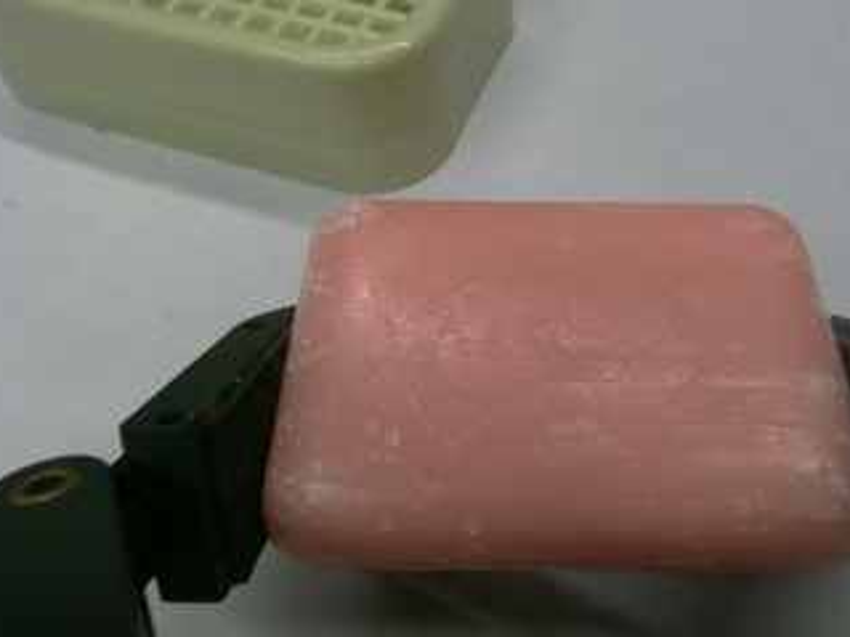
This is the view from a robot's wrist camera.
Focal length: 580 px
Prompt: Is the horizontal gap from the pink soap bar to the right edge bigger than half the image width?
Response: no

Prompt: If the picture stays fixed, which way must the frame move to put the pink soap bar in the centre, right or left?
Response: right

